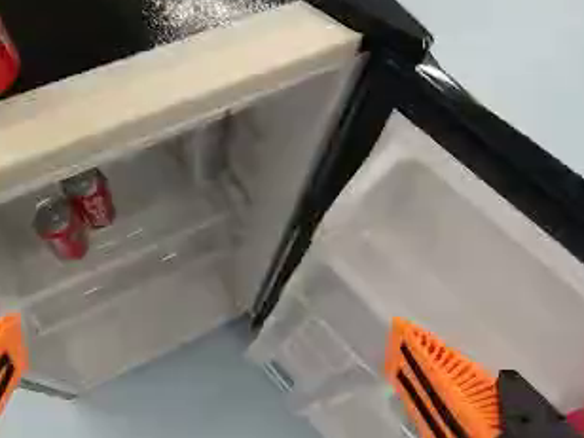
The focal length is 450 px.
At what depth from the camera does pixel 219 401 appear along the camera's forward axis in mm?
939

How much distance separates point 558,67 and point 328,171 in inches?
56.25

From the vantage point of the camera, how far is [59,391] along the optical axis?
775mm

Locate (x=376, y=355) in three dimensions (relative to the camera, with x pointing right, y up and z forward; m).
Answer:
(0.083, -0.140, 0.483)

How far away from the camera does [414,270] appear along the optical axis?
0.428 metres

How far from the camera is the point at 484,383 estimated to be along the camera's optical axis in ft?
0.485

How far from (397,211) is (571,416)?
0.191 meters

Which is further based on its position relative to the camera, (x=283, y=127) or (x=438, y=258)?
(x=283, y=127)

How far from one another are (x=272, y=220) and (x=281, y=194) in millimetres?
77

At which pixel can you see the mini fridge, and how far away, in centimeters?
[19,126], 25.2 centimeters

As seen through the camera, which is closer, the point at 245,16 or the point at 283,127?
the point at 245,16

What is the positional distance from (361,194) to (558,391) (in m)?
0.217

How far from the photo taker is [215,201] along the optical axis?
704 mm

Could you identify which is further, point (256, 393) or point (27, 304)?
point (256, 393)

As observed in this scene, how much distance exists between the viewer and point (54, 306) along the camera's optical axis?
658 millimetres

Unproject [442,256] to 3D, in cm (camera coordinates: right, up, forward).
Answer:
(11.9, -3.2, 39.7)

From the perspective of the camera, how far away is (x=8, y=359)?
14.6 centimetres

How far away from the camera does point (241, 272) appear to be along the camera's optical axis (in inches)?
34.65
